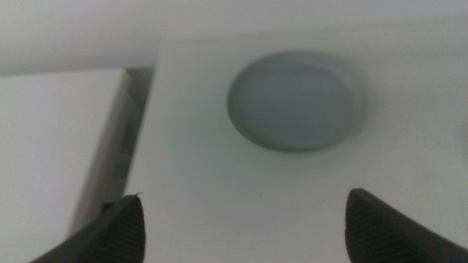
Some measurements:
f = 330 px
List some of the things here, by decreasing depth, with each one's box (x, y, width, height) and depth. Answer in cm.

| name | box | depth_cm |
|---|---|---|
| white cabinet | [0, 69, 130, 194] | 47.0 |
| gray plate | [227, 51, 136, 100] | 45.3 |
| white cabinet | [127, 19, 341, 244] | 39.1 |

